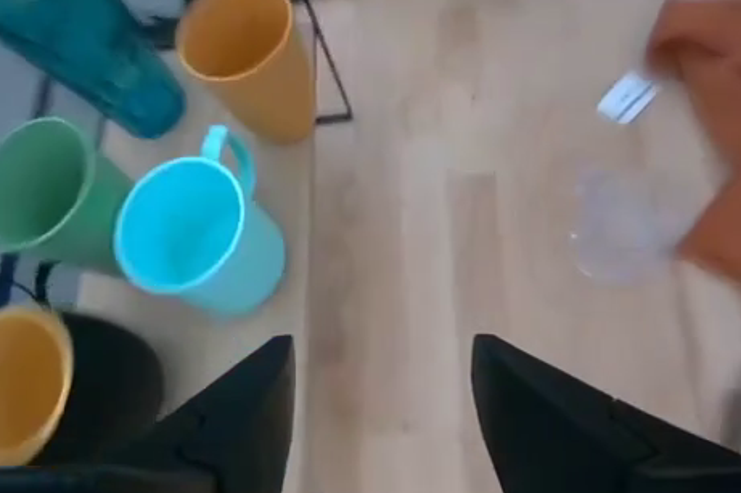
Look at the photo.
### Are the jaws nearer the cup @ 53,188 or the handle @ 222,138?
handle

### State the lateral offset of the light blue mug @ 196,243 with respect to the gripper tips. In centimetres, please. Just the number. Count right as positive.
-10.7

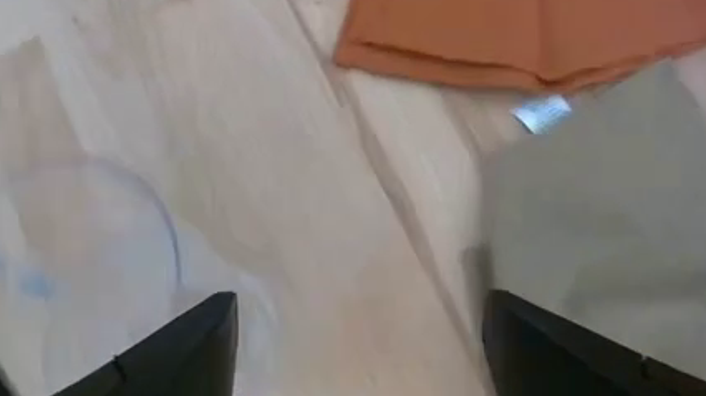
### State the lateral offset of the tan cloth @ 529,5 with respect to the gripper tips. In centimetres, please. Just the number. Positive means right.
+9.9

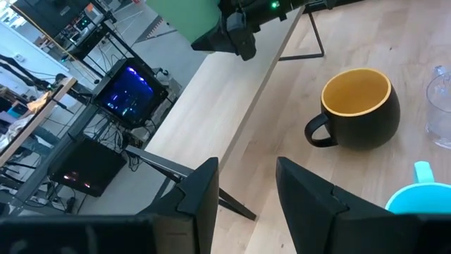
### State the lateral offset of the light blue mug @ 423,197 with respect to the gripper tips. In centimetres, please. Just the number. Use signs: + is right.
+19.9

